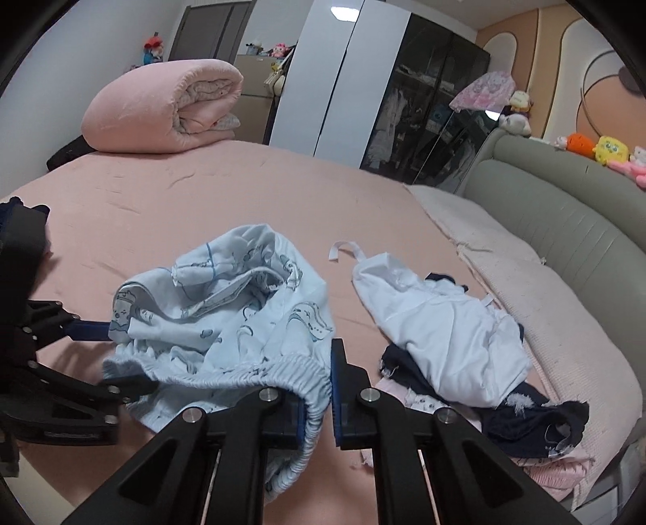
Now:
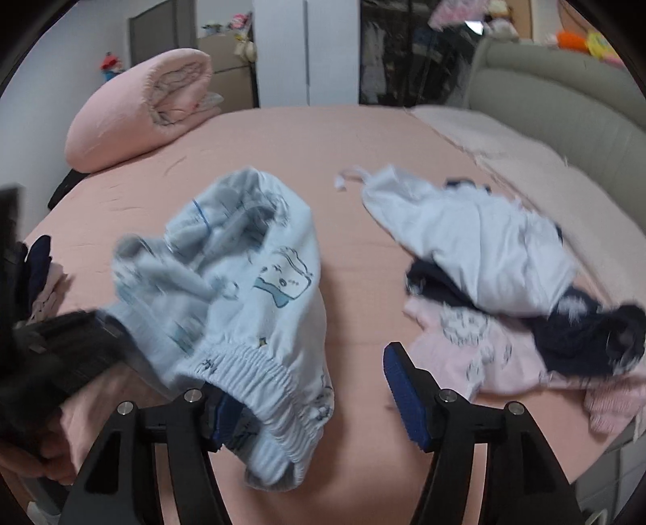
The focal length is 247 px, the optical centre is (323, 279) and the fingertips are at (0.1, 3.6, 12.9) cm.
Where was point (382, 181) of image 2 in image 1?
[375, 265]
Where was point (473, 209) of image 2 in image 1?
[449, 307]
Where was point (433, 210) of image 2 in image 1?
[414, 301]
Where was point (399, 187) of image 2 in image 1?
[387, 274]
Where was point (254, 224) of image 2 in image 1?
[256, 282]
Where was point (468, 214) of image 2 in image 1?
[445, 311]
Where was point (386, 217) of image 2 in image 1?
[371, 299]
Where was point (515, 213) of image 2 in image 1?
[485, 315]
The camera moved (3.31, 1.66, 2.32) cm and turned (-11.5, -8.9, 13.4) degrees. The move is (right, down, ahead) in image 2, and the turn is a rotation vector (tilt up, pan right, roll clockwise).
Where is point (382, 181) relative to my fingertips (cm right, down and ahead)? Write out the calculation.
In image 1: (375, 265)
Lens distortion: too large to triangulate
Depth by eye ≈ 28.9 cm
Right of the camera ≈ 7.5 cm
Down from the camera ≈ -12.5 cm
From the fingertips = (right, down, depth) − fingertips = (7.5, -12.5, 28.9) − (0.1, 3.6, 12.9) = (7.4, -16.1, 16.0) cm
Is that point where the fingertips would close? no
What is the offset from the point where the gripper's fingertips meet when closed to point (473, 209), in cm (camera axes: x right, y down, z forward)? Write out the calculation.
In image 1: (449, 307)
Lens distortion: too large to triangulate
Depth by eye ≈ 21.1 cm
Right of the camera ≈ 15.3 cm
Down from the camera ≈ -7.1 cm
From the fingertips = (right, down, depth) − fingertips = (15.3, -7.1, 21.1) − (0.1, 3.6, 12.9) = (15.2, -10.7, 8.2) cm
Is that point where the fingertips would close? no
